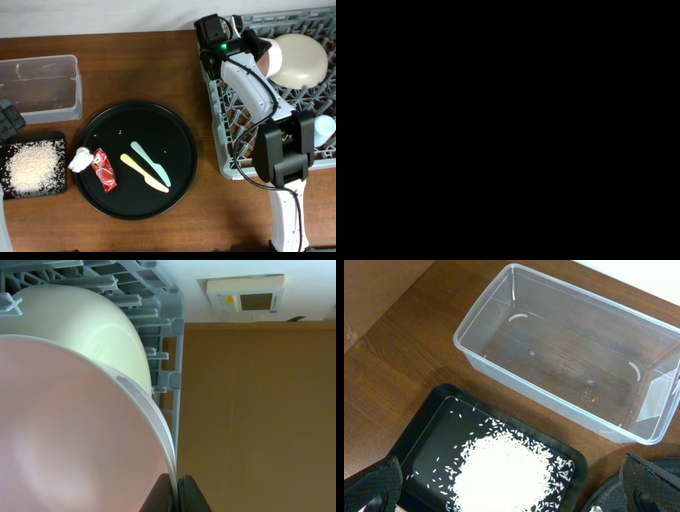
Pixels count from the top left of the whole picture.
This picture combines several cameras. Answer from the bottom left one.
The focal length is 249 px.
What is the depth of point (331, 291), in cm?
42.0
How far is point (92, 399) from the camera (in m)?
0.127
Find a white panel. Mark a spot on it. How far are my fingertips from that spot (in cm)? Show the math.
Where the fingertips would meet: pixel (173, 487), depth ≈ 9.5 cm
White panel: pixel (246, 293), depth ≈ 41.2 cm
Forward = object depth - fingertip depth = 41.2 - 9.5 = 31.7 cm
Right of the fingertips ≈ 12.1 cm
Down from the fingertips ≈ -20.5 cm
Total distance = √(forward² + right² + down²) = √(31.7² + 12.1² + (-20.5)²) = 39.6 cm
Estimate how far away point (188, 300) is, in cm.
49.9
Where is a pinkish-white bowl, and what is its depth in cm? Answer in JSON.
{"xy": [47, 451], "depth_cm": 14.2}
